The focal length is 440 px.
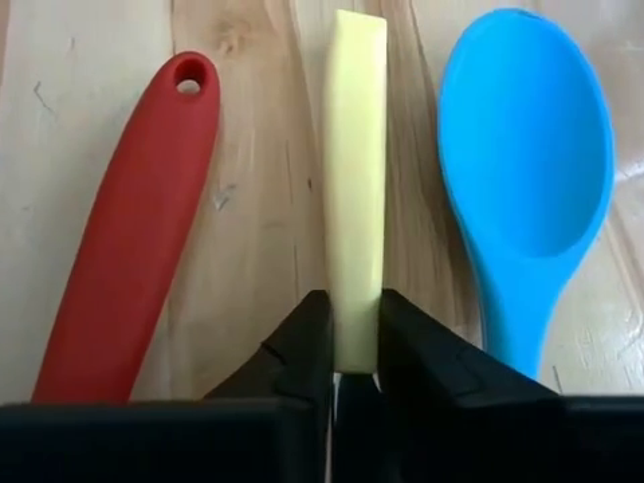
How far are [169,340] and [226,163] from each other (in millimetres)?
52

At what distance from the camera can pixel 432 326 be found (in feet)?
0.277

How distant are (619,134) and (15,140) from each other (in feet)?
0.647

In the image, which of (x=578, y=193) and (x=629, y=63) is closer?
(x=578, y=193)

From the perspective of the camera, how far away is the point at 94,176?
0.120 m

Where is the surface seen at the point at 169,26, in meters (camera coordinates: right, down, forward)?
(-0.050, -0.071, 0.142)

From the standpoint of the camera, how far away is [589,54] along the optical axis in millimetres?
171

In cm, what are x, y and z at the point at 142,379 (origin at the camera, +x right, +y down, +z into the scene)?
(-4.3, 3.3, 10.3)

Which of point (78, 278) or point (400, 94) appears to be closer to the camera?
point (78, 278)

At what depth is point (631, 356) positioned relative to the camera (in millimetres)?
127

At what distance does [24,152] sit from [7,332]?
0.049m

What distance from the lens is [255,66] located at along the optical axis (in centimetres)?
14.2

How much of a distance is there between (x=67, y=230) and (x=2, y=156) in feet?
0.095

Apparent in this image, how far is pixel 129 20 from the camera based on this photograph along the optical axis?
0.463 ft

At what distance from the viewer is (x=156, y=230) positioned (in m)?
0.104

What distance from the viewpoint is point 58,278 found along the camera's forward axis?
0.109m

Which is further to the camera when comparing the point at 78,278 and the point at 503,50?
the point at 503,50
